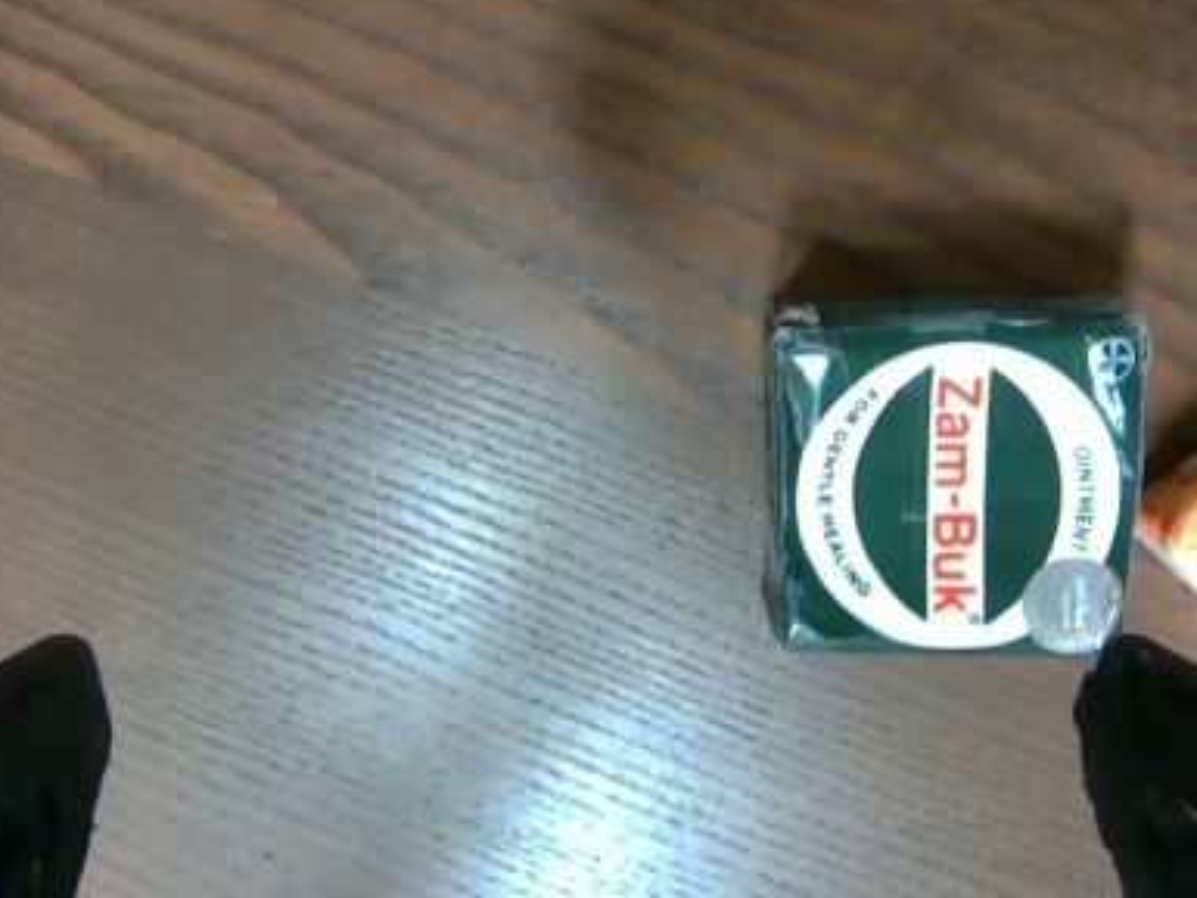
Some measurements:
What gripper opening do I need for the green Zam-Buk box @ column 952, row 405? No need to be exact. The green Zam-Buk box @ column 952, row 405: about 6 cm.
